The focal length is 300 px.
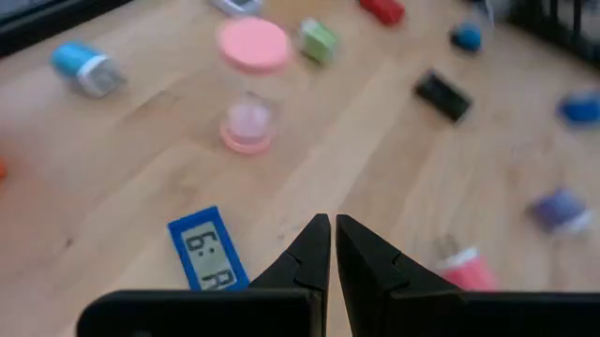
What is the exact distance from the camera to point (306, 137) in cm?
27.8

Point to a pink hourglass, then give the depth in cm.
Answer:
(249, 84), 29.4 cm

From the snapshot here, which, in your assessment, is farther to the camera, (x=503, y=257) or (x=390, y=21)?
(x=390, y=21)

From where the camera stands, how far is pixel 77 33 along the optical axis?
281 millimetres

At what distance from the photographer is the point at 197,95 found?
27.6 centimetres

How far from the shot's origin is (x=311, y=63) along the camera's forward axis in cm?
32.8

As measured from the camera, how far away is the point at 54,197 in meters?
0.206

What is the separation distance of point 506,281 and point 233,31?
0.280 m

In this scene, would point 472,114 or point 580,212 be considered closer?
point 580,212

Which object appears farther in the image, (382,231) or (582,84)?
(582,84)

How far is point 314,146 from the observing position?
0.274m

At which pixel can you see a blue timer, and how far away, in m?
(208, 248), 0.202 m

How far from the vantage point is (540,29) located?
44.9 cm

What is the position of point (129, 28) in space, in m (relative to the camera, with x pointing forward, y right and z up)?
(0.298, -0.171, 0.143)

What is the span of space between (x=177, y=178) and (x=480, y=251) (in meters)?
0.256

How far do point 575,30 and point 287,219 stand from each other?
0.528m

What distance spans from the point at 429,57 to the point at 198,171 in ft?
1.025

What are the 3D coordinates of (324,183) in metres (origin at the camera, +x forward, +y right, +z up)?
(0.258, 0.019, -0.010)

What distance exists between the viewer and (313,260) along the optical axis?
7.1 centimetres
